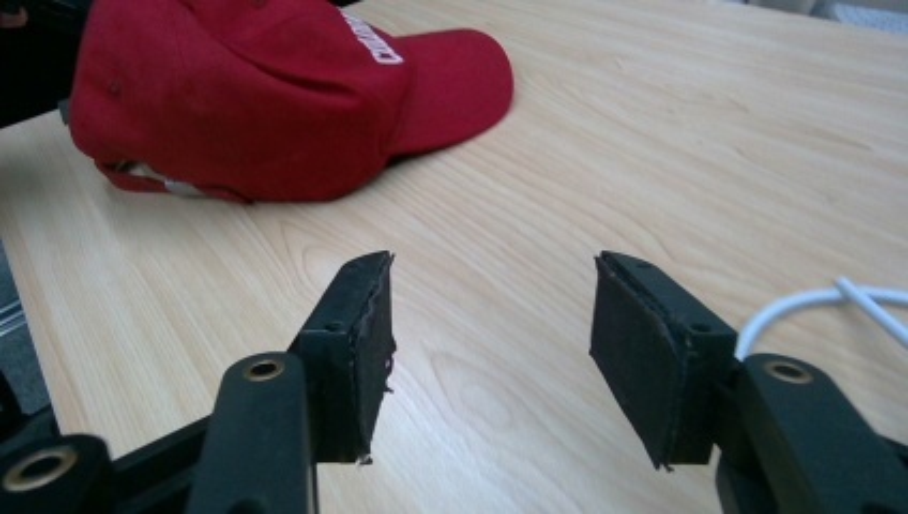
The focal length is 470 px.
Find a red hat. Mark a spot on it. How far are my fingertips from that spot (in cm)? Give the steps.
Where the fingertips would meet: at (490, 283), depth: about 11.2 cm
Red hat: at (260, 97), depth: about 23.5 cm
Forward = object depth - fingertip depth = 23.5 - 11.2 = 12.3 cm
Right of the fingertips: about -10.7 cm
Down from the fingertips: about -8.7 cm
Straight-line distance = sqrt(forward^2 + right^2 + down^2) = sqrt(12.3^2 + (-10.7)^2 + (-8.7)^2) = 18.5 cm
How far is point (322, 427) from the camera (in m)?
0.074
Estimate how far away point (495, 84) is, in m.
0.332
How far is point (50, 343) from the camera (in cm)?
21.9
